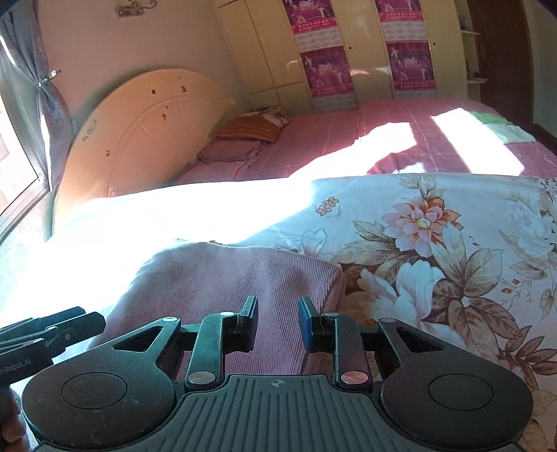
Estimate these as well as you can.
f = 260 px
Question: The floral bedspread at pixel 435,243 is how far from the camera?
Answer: It's about 9.4 in away.

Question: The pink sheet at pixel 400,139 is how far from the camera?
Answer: It's about 38.6 in away.

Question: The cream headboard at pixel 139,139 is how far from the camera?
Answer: It's about 43.2 in away.

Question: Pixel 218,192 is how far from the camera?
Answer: It's about 17.9 in away.

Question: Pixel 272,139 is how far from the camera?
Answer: It's about 60.0 in away.

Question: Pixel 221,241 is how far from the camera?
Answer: It's about 13.7 in away.

